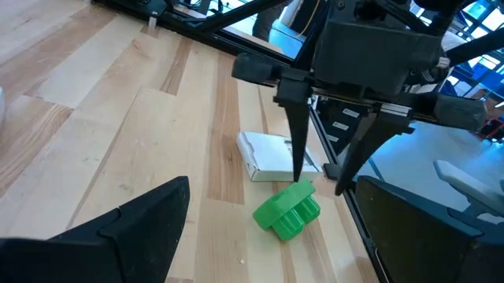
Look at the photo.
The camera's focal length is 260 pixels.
Would the tool's pointing direction hit within 2.7 cm of the small white box located at (272, 154)? Write 1 for yes and 0 for no.
0
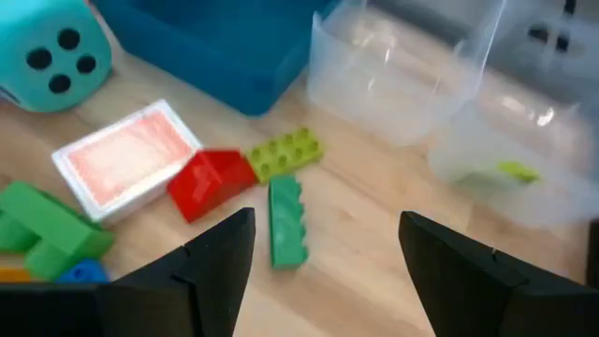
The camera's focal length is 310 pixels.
Would the tool's pointing direction hit within 3 cm of the red brick located at (211, 183)? Write 1 for yes and 0 for no.
0
